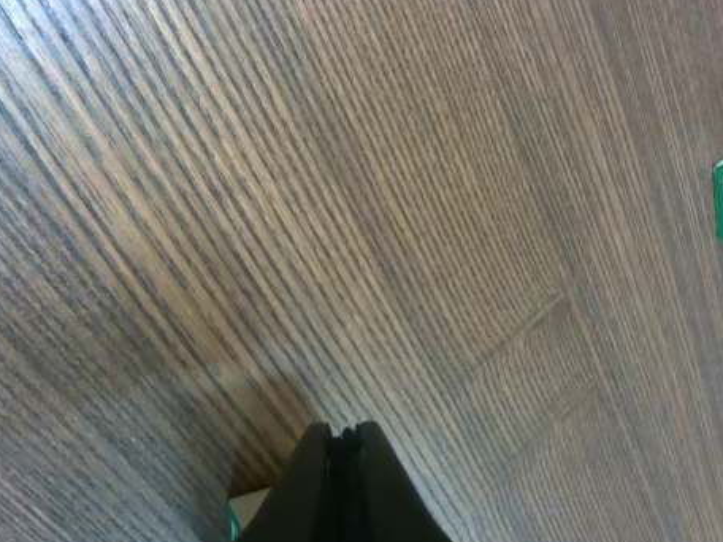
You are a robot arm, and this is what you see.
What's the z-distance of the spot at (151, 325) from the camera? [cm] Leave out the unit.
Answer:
10.0
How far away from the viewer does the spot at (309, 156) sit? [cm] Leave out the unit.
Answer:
11.1
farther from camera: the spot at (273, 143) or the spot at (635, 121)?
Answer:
spot at (635, 121)
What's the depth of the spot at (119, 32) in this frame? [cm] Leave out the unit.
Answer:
9.1
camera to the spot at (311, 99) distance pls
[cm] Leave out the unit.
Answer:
11.0
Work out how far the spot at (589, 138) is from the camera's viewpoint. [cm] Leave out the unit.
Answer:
15.3
